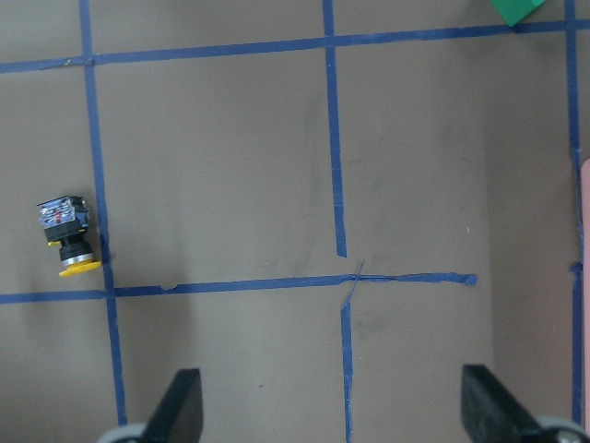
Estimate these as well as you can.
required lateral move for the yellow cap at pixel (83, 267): Left
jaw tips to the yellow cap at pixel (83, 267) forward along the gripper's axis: 250 millimeters
